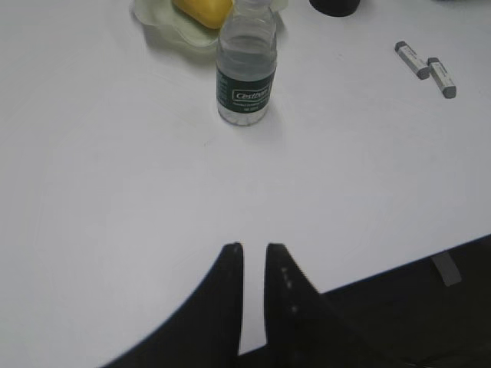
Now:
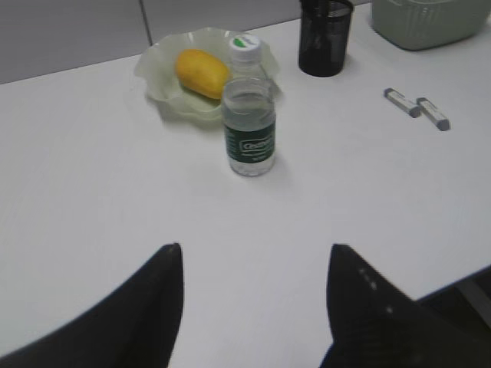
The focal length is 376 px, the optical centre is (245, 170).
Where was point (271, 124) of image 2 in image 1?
[270, 75]
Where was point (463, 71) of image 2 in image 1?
[483, 32]
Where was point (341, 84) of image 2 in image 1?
[351, 28]
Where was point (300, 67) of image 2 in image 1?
[311, 2]
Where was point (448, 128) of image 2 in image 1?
[453, 96]
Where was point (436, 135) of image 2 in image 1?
[440, 102]
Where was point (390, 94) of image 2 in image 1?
[401, 49]
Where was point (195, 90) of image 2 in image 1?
[188, 13]
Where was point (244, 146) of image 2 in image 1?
[236, 95]
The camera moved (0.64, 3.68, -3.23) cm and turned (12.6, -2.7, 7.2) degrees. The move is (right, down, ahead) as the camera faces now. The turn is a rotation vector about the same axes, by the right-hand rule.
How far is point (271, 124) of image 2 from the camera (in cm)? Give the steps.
Same point in image 1: (270, 75)
Lens distortion: small
Without the rotation = (270, 75) rotated by (-12.6, 2.7, -7.2) degrees = (280, 156)
Shift in y = 156 - 124 = 32 px
Pixels from centre = 156 - 170 = -14 px
Depth = (focal length * move down - pixels from centre * move ahead) / shift = (376 * 3.68 - (-14) * (-3.23)) / 32 = (1383.68 - 45.22) / 32 = 1338.46 / 32 = 41.8 cm
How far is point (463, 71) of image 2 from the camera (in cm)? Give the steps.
Same point in image 1: (483, 32)
Lens distortion: small
Without the rotation = (483, 32) rotated by (-12.6, 2.7, -7.2) degrees = (479, 89)
Shift in y = 89 - 71 = 18 px
Pixels from centre = 89 - 170 = -81 px
Depth = (focal length * move down - pixels from centre * move ahead) / shift = (376 * 3.68 - (-81) * (-3.23)) / 18 = (1383.68 - 261.63) / 18 = 1122.05 / 18 = 62.3 cm
